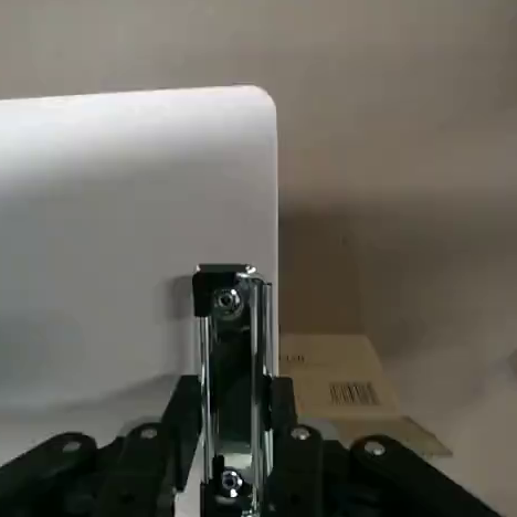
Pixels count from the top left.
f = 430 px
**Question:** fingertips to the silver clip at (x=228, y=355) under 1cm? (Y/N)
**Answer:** N.

